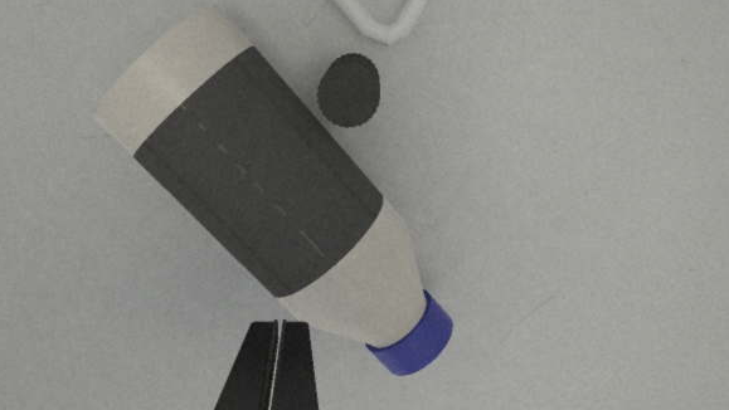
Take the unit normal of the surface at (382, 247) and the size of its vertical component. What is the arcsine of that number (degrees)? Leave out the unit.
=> 41
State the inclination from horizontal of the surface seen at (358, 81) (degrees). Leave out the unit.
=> 0
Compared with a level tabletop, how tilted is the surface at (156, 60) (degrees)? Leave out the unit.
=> 20
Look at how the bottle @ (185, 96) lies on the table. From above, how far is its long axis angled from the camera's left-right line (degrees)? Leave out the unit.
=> 50
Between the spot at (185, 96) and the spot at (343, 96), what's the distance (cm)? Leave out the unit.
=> 4.4
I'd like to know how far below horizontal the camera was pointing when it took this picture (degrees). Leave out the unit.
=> 69
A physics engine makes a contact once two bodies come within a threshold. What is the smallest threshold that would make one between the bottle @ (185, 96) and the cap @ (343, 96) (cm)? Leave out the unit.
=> 0.4
